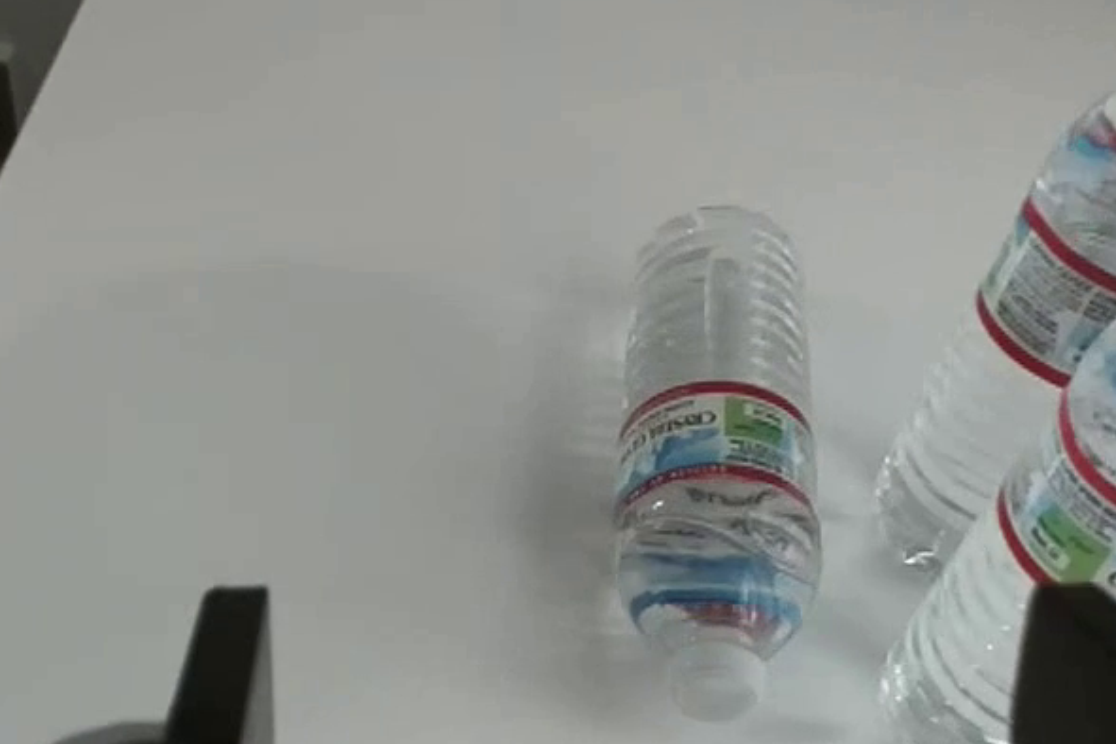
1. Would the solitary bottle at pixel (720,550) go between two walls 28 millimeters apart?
Nope
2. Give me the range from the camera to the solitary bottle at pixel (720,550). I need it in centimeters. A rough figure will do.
40 centimeters
